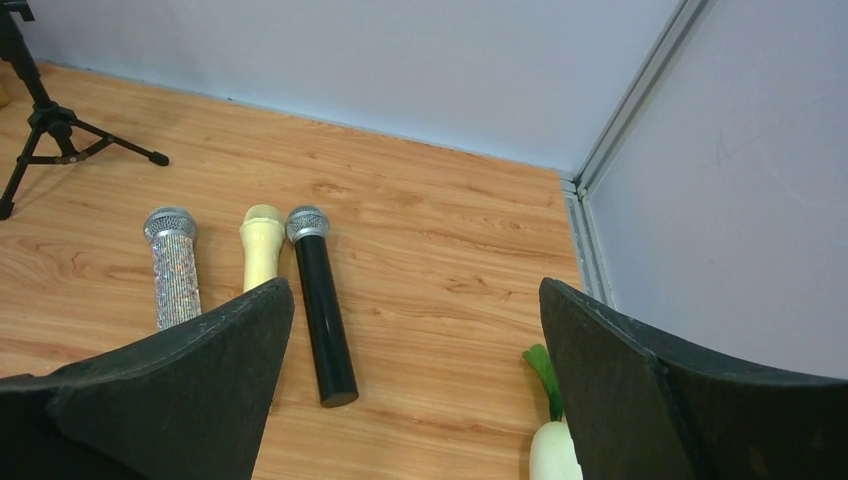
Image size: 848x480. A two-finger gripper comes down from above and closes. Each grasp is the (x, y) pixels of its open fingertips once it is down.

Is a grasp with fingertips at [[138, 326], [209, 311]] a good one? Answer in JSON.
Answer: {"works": false, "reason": "off_balance"}

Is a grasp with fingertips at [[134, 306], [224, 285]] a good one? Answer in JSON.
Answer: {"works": true}

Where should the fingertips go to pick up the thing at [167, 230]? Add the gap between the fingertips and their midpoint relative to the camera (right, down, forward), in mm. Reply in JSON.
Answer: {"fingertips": [[145, 277], [208, 268]], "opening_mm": 60, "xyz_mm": [-257, 37, 452]}

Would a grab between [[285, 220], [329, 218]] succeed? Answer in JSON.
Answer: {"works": false, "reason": "slips"}

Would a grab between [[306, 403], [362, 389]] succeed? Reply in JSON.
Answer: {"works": false, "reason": "off_balance"}

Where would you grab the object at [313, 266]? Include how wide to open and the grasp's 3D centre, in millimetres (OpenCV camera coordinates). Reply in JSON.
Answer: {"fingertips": [[294, 303], [344, 297]], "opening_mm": 53, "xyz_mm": [-109, 69, 467]}

